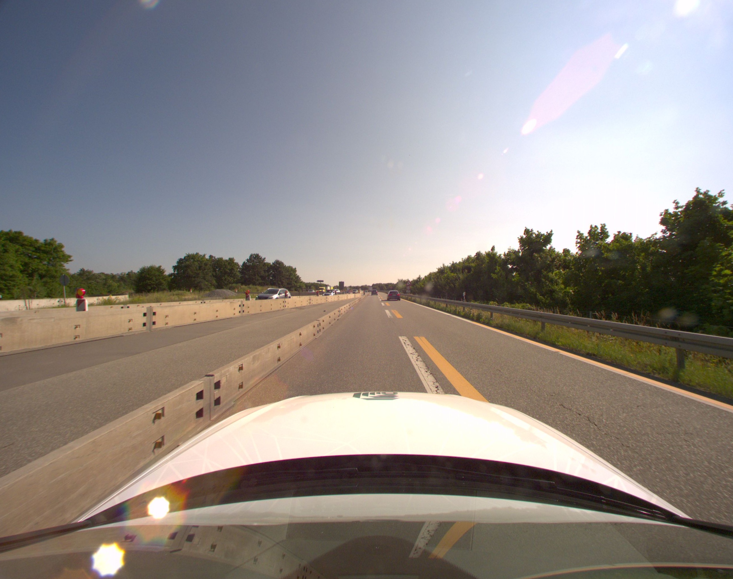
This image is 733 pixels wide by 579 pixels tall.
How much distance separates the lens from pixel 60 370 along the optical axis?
5208 mm

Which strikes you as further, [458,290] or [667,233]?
[458,290]

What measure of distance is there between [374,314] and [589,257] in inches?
442

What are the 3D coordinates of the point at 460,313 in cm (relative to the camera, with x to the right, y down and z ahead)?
(515, 149, 1597)

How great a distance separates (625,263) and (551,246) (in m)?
7.60

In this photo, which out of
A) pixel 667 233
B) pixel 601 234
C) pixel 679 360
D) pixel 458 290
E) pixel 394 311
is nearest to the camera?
pixel 679 360

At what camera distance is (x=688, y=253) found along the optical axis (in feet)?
32.4

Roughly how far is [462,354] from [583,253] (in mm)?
11643

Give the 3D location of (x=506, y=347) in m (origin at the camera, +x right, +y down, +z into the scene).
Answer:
(3.49, 1.51, 7.07)

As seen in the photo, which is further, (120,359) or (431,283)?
(431,283)

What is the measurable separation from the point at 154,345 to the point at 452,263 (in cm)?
3954

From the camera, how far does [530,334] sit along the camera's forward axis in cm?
902

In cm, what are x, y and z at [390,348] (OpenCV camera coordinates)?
(47, 150, 687)

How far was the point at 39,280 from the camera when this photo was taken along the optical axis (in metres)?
44.7

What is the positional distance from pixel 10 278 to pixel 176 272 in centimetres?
4208

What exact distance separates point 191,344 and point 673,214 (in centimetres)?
1845

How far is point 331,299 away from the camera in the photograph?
35.1 m

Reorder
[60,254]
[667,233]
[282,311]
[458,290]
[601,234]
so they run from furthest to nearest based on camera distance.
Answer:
[60,254]
[458,290]
[282,311]
[601,234]
[667,233]

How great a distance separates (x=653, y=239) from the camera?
11052 mm

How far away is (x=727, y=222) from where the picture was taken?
9771 mm

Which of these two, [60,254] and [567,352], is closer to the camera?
[567,352]

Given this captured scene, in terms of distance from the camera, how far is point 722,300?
7.22 metres

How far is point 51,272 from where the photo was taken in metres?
46.1
